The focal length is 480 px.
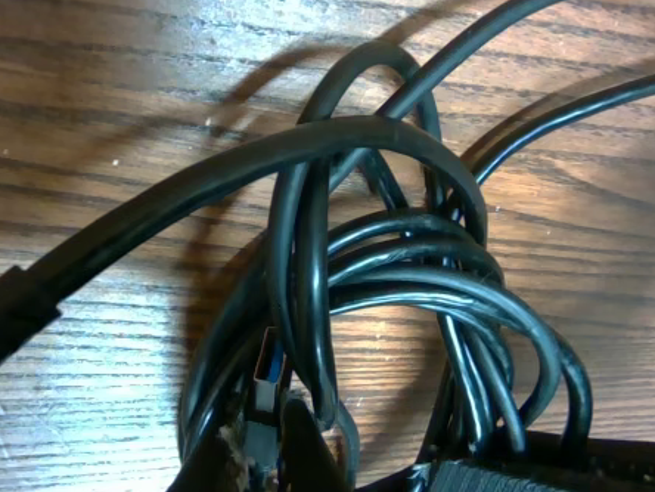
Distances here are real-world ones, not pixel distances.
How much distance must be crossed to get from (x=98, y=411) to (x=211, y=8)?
93 mm

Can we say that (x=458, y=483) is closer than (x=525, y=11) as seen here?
No

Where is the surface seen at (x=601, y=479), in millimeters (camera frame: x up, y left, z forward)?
(-54, -63, 117)

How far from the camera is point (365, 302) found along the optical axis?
10.1 centimetres

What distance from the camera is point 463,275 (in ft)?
0.352

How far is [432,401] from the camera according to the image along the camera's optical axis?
0.155 m

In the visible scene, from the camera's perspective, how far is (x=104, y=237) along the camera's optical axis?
0.214 feet

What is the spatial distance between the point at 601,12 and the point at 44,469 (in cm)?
17.1

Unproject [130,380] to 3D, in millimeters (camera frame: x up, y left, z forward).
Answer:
(-32, 47, 109)

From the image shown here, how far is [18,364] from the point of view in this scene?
0.317 feet

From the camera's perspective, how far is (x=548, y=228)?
0.461 ft

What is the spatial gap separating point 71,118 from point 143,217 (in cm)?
3.2

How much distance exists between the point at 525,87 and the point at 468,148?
0.061 feet

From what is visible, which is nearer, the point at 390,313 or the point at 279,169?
the point at 279,169

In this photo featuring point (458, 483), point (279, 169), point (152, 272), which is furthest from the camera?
point (458, 483)

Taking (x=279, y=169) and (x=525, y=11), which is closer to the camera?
(x=279, y=169)

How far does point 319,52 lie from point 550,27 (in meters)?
0.056

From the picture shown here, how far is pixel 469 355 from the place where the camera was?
12.2 cm

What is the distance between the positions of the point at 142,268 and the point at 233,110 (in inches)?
1.51

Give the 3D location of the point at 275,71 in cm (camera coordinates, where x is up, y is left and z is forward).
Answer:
(3.4, 1.0, 9.3)

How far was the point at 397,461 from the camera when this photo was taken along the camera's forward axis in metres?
0.162

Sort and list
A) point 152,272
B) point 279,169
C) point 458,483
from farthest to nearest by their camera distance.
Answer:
point 458,483
point 152,272
point 279,169

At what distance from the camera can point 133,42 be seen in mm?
81
